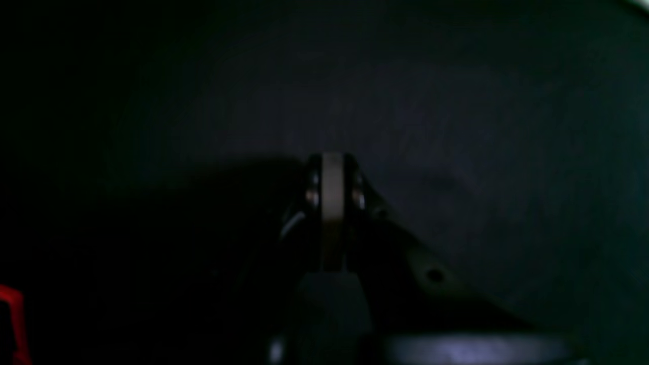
depth of the spot at pixel column 634, row 273
[inches]
5.2 in from the camera.
So how far away from us is the spot at pixel column 198, row 103 in this picture? [inches]
Depth: 5.4 in.
So how far away from us is the spot at pixel column 425, row 128 in this picture? [inches]
About 5.3 in from the camera.
how far away is the spot at pixel column 615, row 271 from the camera in this shot
[inches]
Roughly 5.2 in from the viewpoint.
Is the spot at pixel column 608, row 294 in excess of 3 in from the lens?
yes
So how far away from us is the spot at pixel column 610, row 345 in this picture? [inches]
I'd estimate 5.3 in.
From this vantage point, how far off is the spot at pixel column 563, row 27? [inches]
The camera is 5.1 in from the spot at pixel column 563, row 27.
